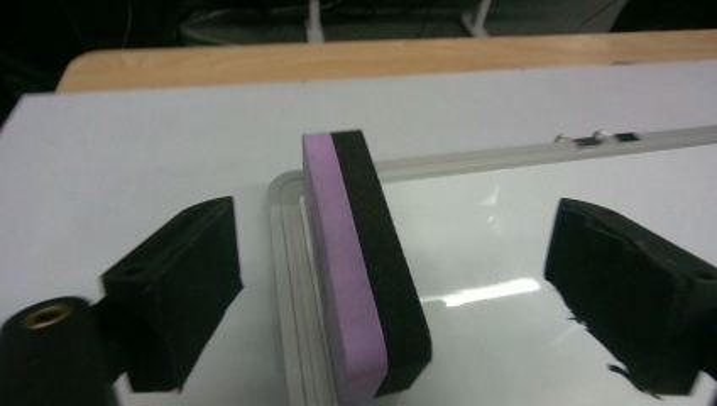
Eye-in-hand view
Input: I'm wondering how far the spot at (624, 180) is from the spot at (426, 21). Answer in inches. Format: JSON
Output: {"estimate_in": 71.8}
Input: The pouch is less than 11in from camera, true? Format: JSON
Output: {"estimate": null}
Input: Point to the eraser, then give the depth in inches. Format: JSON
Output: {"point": [364, 261], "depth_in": 5.1}
